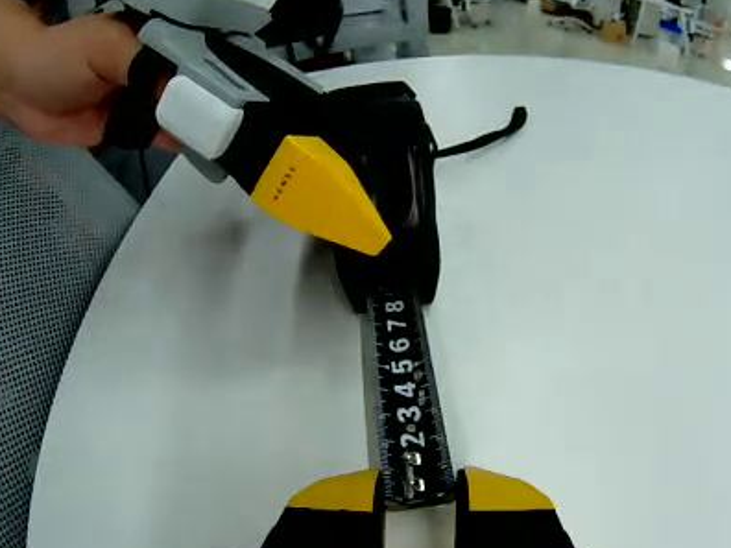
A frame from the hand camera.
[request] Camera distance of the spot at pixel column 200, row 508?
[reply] 13.0 cm
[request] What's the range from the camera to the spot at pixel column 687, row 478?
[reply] 10.0 cm
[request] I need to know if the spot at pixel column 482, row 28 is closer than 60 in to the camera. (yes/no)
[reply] No
